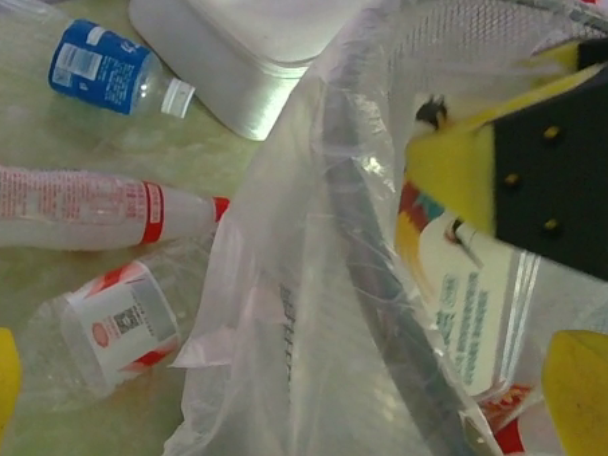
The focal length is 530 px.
**For someone looking through this camera's viewfinder, is the QR-code bottle at [104, 333] on their right or left?**
Left.

**In photo terms, if a rope tied to the QR-code bottle at [104, 333] is pulled leftwards, does the QR-code bottle at [104, 333] move away from the centre or toward the centre?**
Away from the centre.

